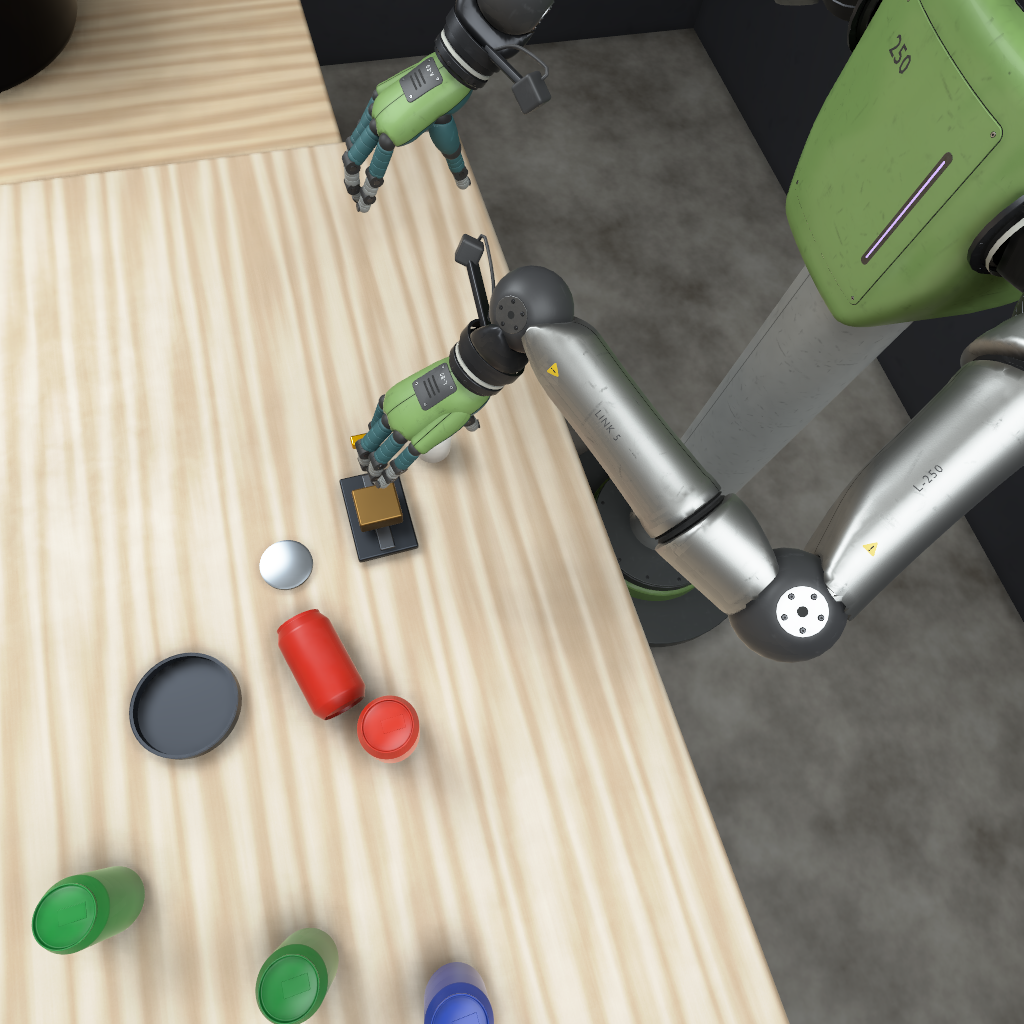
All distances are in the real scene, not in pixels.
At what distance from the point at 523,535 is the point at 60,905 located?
0.628 m

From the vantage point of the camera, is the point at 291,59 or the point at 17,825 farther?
the point at 291,59

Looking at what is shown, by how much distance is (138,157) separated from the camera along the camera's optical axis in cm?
114.5

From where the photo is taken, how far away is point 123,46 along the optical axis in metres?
1.230

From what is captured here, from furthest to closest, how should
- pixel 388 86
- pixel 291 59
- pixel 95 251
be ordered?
pixel 291 59 → pixel 95 251 → pixel 388 86

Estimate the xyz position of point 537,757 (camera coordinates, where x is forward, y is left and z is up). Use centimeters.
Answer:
(86.4, -3.1, -29.9)

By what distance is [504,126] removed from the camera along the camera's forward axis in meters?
2.287

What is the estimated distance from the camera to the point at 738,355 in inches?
80.91

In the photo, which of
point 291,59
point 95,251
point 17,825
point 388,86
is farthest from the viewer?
point 291,59

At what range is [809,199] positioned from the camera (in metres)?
0.795

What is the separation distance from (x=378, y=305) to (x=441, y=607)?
48.0cm

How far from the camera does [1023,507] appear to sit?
1765 millimetres

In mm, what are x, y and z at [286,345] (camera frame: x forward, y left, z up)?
(1036, 329, 243)

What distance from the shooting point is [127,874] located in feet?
2.429

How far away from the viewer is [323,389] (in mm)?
1017

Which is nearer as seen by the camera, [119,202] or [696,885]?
[696,885]

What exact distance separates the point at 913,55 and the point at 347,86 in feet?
6.884

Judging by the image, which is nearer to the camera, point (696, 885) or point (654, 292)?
point (696, 885)

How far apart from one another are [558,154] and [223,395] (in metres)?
1.698

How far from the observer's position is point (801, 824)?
5.225 feet

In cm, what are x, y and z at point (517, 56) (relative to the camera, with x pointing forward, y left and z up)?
(241.5, -1.9, 154.9)

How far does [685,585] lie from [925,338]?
100.7 centimetres

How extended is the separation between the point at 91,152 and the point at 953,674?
212.0 centimetres
